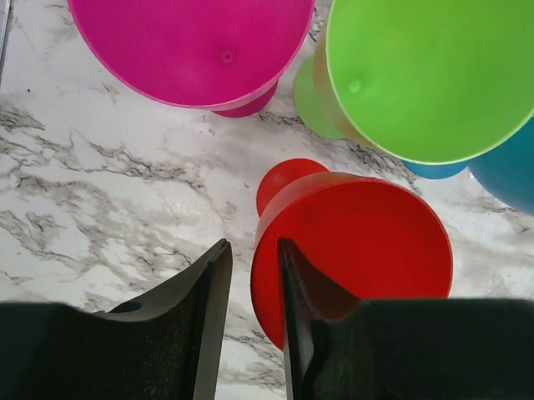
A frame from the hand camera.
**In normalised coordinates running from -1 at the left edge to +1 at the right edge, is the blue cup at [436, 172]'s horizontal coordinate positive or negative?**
positive

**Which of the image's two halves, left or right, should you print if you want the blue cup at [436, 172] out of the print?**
left

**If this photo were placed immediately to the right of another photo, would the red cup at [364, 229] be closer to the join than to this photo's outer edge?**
no

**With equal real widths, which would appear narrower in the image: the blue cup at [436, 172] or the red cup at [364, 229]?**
the blue cup

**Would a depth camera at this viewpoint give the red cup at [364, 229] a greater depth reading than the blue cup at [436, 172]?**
no

